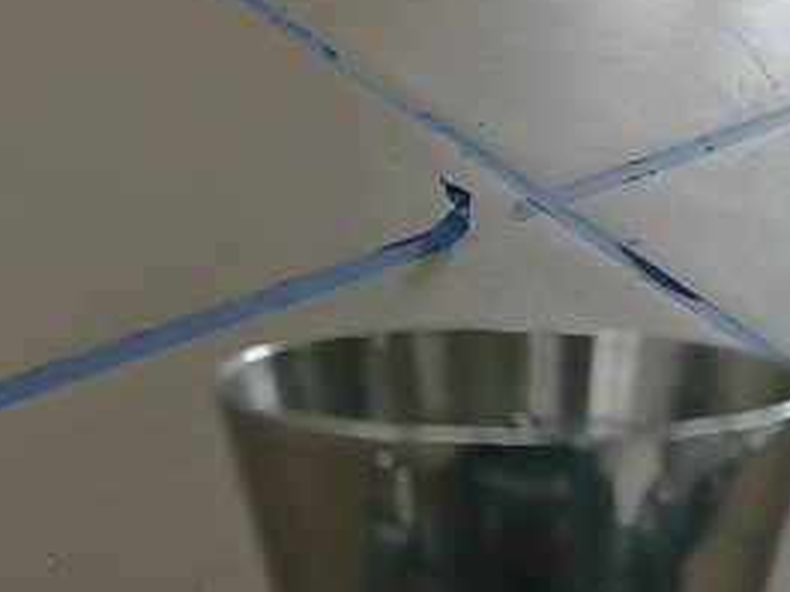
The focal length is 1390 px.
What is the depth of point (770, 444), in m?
0.19
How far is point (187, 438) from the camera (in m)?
0.40
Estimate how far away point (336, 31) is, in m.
0.66
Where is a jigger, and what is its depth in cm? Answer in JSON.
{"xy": [519, 527], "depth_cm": 17.7}
